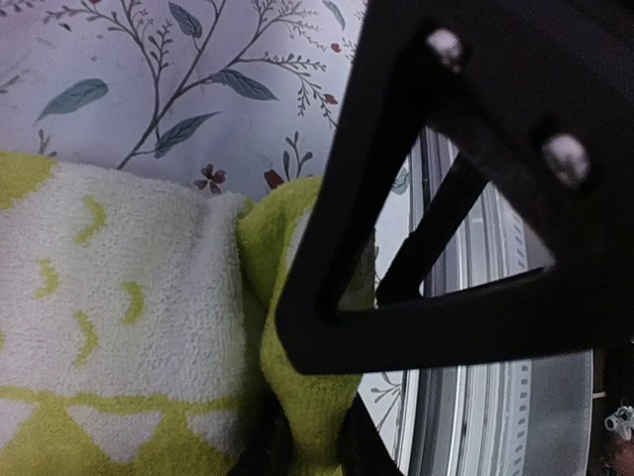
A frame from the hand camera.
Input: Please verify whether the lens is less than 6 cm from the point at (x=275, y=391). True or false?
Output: False
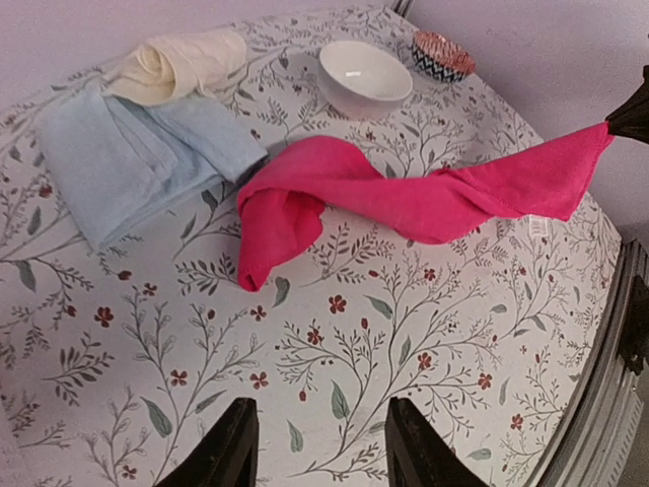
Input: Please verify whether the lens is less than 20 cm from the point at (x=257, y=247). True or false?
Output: False
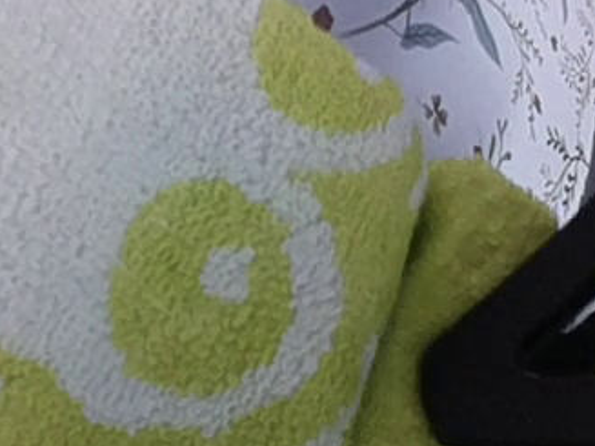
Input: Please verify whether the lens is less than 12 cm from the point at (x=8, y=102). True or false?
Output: True
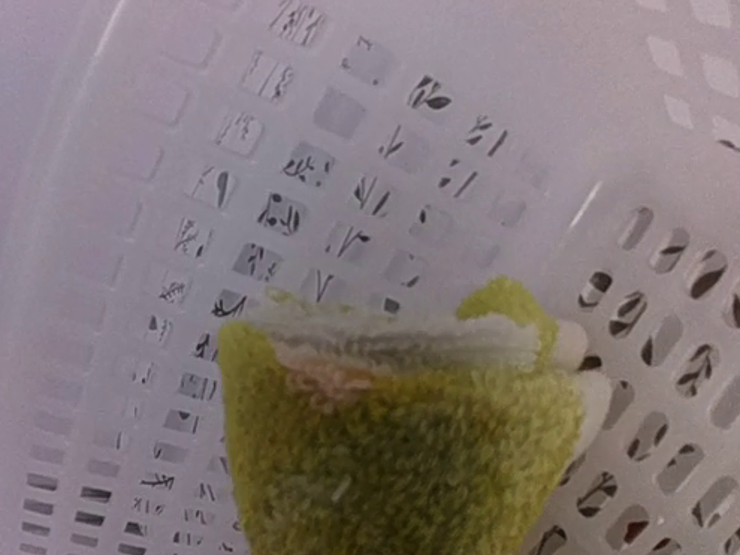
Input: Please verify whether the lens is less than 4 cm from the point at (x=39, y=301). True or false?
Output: False
